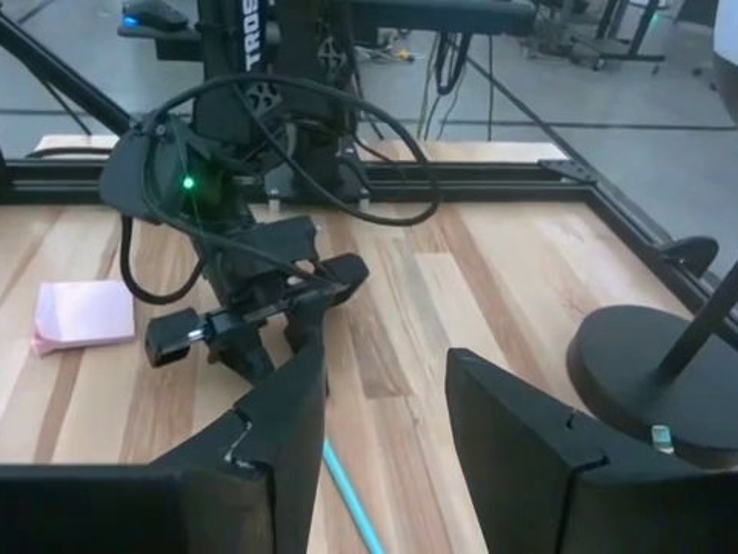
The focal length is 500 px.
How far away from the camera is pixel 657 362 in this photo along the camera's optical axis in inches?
16.75

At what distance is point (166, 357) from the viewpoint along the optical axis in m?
0.34

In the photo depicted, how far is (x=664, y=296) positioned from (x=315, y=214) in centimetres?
38.8

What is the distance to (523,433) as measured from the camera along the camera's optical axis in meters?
0.07

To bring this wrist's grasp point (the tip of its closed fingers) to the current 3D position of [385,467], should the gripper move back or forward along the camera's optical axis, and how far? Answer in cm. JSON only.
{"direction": "forward", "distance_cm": 23.8}

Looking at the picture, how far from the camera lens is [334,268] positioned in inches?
16.04

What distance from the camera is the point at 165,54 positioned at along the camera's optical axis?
89.0 cm

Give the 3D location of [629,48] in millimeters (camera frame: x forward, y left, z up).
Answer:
(4448, -2261, 1988)

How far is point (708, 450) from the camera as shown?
36.6 centimetres

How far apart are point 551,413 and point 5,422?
38.9 cm

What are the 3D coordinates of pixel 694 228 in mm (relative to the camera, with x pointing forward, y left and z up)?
(2465, -1555, 232)

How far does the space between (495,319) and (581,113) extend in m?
3.50

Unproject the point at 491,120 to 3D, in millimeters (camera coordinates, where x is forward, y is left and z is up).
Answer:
(3140, -754, 970)

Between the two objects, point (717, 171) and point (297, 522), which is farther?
point (717, 171)

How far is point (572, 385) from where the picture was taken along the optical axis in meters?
0.43

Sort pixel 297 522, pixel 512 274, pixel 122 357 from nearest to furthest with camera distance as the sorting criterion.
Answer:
pixel 297 522
pixel 122 357
pixel 512 274

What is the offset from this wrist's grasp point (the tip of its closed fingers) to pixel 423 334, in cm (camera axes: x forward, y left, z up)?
(34.4, -4.5, -3.3)

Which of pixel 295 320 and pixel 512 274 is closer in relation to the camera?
pixel 295 320

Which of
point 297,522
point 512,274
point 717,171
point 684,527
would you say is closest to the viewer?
point 684,527

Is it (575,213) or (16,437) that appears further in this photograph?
(575,213)

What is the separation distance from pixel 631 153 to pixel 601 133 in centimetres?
27.0

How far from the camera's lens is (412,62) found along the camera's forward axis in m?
3.74

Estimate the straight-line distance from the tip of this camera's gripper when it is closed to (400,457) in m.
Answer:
0.27

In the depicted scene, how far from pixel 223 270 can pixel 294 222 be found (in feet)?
0.21

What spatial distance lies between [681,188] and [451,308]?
2862mm

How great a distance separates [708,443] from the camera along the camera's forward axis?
367 millimetres

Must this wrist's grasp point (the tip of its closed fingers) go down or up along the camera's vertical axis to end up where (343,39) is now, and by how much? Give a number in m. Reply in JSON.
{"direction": "up", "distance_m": 0.250}
